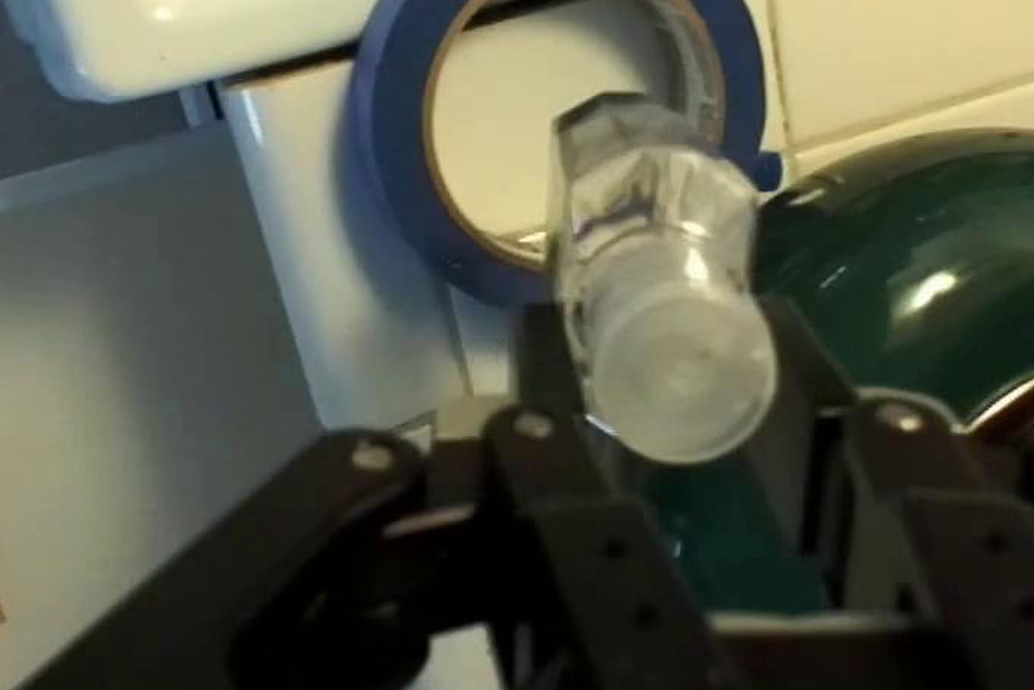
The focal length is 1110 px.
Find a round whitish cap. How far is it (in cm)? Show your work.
Pixel: (677, 373)
Endpoints: (682, 281), (682, 462)
Apparent size = 462 - 281 = 181 px
True size ≈ 2.5 cm
Depth = focal length · true size / apparent size = 1110 · 2.5 / 181 = 15.3 cm
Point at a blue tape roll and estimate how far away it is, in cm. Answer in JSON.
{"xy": [403, 78], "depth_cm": 26.9}
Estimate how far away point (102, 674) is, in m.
0.089
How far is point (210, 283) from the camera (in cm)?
47.3
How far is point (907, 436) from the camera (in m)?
0.124
